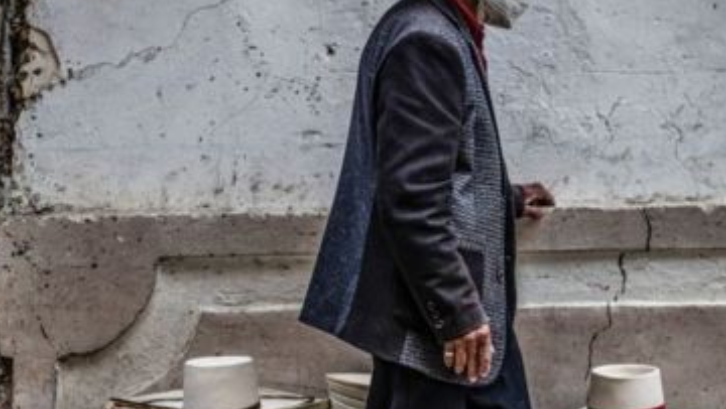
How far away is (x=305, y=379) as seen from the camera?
424 centimetres

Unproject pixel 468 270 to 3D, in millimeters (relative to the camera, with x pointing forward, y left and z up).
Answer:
(3323, -244, -154)

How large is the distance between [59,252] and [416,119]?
1467mm

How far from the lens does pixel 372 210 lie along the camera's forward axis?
3.39 m

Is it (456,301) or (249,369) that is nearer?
(456,301)

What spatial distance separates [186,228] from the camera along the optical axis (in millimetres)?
4233

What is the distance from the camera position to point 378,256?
3358 mm

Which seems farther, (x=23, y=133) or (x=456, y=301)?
(x=23, y=133)

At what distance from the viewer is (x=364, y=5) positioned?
4.30 m

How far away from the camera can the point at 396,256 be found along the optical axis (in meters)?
3.24

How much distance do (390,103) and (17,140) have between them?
1.53 metres

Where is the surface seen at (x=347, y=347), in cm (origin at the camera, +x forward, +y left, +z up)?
(422, 4, -42)

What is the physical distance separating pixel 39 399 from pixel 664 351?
1.84m

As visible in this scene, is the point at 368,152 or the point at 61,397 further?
the point at 61,397

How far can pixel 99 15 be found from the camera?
4308mm

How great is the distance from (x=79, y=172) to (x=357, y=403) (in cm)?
113

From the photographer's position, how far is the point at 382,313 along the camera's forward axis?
3.34m

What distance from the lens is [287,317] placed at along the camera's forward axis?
13.9 feet

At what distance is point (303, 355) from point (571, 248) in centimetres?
85

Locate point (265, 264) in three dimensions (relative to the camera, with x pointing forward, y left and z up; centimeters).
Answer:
(425, 29, -18)

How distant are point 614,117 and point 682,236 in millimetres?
409
